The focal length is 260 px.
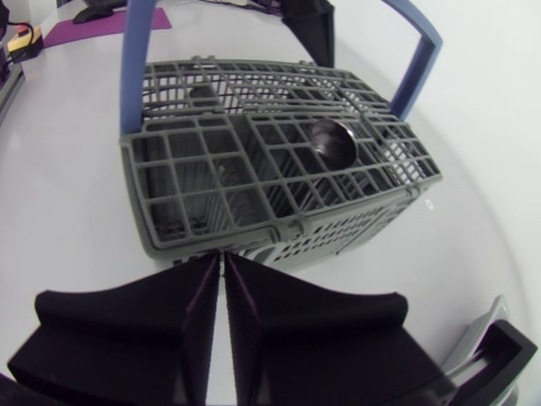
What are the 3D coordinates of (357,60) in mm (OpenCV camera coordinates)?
(288, -427, 671)

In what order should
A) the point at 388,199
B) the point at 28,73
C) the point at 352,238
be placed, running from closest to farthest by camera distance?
the point at 388,199 < the point at 352,238 < the point at 28,73

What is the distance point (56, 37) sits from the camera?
0.36m

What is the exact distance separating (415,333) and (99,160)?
0.40m

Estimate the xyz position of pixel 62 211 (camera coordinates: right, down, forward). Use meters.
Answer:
(-0.195, 0.011, 0.185)

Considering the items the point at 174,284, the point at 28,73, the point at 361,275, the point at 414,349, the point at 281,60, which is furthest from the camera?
the point at 281,60

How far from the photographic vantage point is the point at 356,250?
0.26 metres

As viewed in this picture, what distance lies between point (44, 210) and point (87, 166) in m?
0.07

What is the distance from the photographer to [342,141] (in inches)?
6.22

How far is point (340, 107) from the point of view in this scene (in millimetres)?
181

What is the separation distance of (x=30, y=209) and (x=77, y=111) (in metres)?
0.16

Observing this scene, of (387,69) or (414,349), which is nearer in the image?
(414,349)

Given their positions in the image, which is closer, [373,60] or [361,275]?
[361,275]

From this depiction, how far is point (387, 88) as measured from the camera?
1.964 feet

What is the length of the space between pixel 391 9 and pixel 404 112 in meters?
0.63

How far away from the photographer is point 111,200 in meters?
0.21

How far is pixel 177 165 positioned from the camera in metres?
0.12

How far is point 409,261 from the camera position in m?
0.28

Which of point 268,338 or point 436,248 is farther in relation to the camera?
point 436,248

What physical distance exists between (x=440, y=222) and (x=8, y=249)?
550mm

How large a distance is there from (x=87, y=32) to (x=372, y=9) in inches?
32.24

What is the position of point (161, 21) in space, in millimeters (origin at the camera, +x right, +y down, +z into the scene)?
(-261, -472, 498)

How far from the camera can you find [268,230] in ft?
0.42
